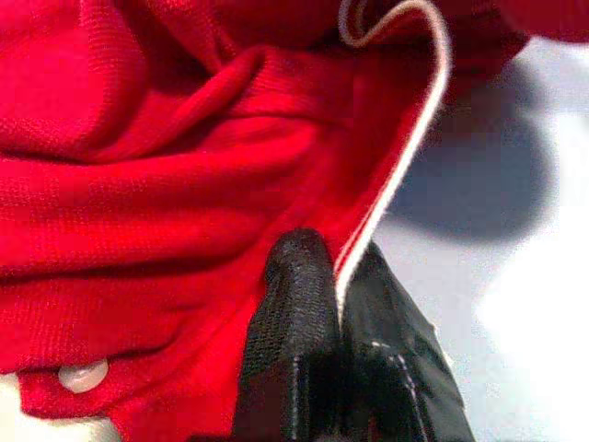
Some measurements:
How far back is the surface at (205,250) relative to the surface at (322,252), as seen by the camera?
It's 0.022 m farther away.
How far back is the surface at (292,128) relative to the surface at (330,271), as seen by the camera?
It's 0.031 m farther away.
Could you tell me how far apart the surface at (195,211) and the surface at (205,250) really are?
approx 0.011 m
